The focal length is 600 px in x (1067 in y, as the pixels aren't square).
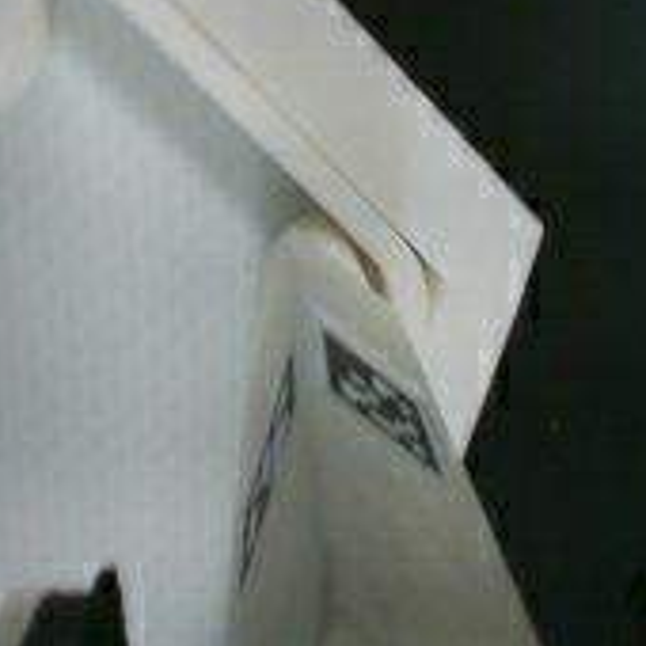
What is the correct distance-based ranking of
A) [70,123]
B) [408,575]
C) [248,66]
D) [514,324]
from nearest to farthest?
[408,575], [248,66], [70,123], [514,324]

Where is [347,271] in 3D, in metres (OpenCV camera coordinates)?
(0.006, -0.008, 0.157)

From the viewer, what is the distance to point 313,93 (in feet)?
0.502

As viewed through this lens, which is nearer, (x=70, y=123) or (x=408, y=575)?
(x=408, y=575)

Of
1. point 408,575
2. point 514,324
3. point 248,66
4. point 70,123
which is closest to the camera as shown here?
point 408,575

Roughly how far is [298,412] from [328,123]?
74 millimetres

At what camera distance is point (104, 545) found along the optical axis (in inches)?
7.56

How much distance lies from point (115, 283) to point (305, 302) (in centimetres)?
8.4

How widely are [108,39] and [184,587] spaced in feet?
0.322

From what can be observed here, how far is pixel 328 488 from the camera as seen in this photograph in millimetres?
73

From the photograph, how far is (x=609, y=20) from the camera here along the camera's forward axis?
0.614ft

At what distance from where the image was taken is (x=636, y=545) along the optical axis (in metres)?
0.217

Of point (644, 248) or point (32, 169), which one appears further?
point (644, 248)

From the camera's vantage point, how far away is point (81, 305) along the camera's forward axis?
7.10 inches

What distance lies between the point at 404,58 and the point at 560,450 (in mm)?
94

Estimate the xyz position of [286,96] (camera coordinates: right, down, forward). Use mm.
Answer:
(-9, -32, 152)

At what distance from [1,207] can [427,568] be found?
149mm

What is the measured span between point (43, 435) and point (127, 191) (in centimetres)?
5.0

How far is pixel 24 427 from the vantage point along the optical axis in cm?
18.4

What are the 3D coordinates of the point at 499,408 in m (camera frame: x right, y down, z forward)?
(0.060, 0.016, 0.203)

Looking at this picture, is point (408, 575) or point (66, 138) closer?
point (408, 575)

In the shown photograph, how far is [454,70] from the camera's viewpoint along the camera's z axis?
184mm

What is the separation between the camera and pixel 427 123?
0.157 meters
